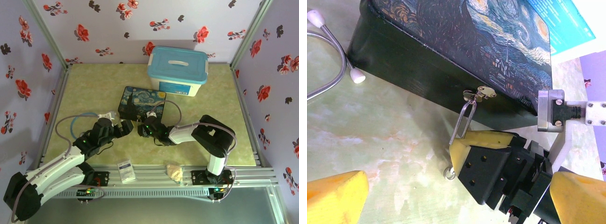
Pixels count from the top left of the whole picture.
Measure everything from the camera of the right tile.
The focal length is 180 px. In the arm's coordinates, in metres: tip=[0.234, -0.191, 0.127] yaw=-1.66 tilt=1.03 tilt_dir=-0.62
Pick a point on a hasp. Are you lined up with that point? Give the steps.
Hasp: at (481, 93)
Where the gripper would land if lowered straight down: (384, 169)
Error right in the picture ≈ 0.060 m
Error up in the picture ≈ 0.074 m
Picture right, in the arm's axes = (cos(yaw), sin(yaw)) = (cos(-1.66), sin(-1.66)) = (-0.089, -0.996)
Picture up, in the arm's axes = (-sin(yaw), cos(yaw)) = (0.996, -0.089)
Move = error right × picture right + error up × picture up = 0.060 × (-0.089, -0.996) + 0.074 × (0.996, -0.089) = (0.068, -0.066) m
Goal = tip + move = (0.234, -0.191) + (0.068, -0.066) = (0.302, -0.257) m
Length of the move = √(0.068² + (-0.066)²) = 0.095 m
Lined up (within 0.02 m)? 0.095 ≥ 0.02, so no
